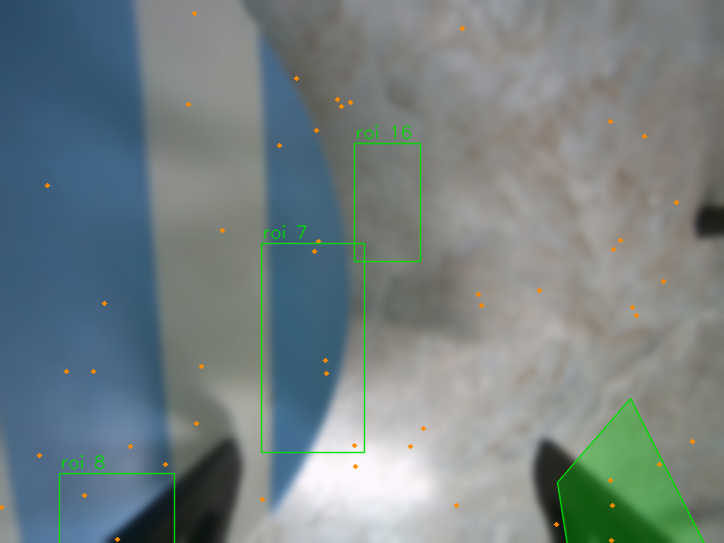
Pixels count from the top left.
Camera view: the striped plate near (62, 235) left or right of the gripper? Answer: left
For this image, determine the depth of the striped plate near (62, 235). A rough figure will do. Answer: roughly 8 cm
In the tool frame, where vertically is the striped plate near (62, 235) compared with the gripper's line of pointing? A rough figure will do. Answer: 6 cm up
